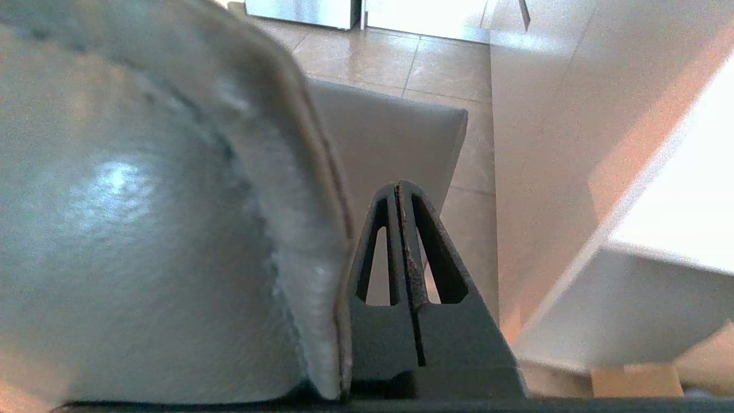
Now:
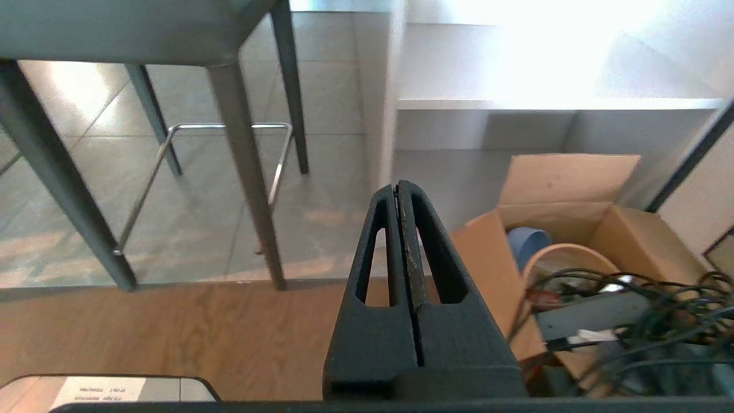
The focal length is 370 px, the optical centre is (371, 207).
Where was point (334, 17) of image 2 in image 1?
[465, 47]
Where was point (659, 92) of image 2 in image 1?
out of view
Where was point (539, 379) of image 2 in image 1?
out of view
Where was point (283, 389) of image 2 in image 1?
out of view
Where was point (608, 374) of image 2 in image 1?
out of view
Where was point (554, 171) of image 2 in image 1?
out of view
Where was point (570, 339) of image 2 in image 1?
out of view
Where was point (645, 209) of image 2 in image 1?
out of view
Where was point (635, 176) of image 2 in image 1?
out of view
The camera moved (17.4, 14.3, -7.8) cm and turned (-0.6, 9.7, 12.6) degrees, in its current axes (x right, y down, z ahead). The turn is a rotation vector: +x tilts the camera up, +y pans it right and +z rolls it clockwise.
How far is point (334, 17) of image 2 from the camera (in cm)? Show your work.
In image 1: (465, 47)
Lens distortion: small
Corrected for the turn = (465, 47) rotated by (0.6, -9.7, -12.6) degrees = (365, 36)
Shift in x = 365 − 334 = 31 px
Pixels from centre = 365 − 371 = -6 px
Depth = (focal length × move right − pixels from centre × move ahead) ÷ shift = (370 × 17.4 − (-6) × (-7.8)) ÷ 31 = (6438 − 46.8) ÷ 31 = 6391.2 ÷ 31 = 206.2 cm
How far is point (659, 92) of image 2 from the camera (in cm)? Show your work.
In image 1: out of view, so can't triangulate
Depth ≈ 60.8 cm
